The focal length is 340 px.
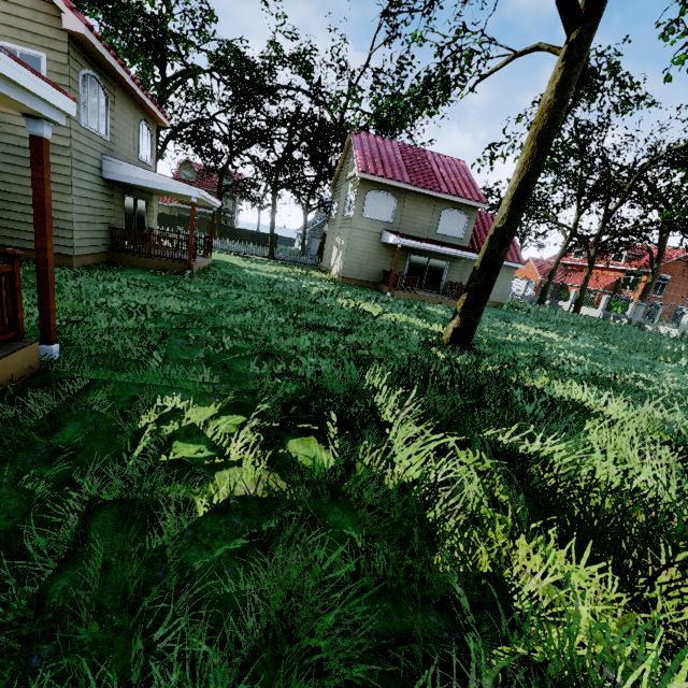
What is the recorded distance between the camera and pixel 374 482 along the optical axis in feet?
9.80

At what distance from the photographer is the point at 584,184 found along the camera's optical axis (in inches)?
1305

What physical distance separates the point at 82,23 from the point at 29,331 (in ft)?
29.1

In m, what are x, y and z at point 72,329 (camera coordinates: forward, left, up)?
(5.76, 4.55, 0.24)

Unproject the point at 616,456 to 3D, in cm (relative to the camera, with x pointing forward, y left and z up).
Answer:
(457, -362, -149)

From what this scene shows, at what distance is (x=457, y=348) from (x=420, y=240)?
1218cm

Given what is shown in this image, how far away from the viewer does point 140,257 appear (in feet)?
42.9

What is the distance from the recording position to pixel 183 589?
2014mm

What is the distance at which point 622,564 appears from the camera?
2754 mm

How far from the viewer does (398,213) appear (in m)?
21.0

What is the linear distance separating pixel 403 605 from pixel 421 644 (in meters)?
0.23

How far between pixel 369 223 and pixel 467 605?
20.7m

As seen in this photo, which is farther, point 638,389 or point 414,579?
point 638,389

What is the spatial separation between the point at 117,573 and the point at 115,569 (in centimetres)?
4

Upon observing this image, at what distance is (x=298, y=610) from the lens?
6.51ft

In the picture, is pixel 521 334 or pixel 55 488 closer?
pixel 55 488

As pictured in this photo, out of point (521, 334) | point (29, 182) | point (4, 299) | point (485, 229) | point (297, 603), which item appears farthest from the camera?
point (485, 229)

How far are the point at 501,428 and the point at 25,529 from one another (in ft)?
15.9

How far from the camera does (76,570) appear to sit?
6.81ft

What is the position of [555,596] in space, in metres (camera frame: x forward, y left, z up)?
(2.27, -1.40, -1.67)

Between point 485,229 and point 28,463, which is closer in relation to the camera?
point 28,463

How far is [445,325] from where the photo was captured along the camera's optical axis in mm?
12461

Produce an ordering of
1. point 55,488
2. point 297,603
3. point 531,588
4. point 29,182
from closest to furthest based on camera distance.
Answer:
point 297,603
point 531,588
point 55,488
point 29,182
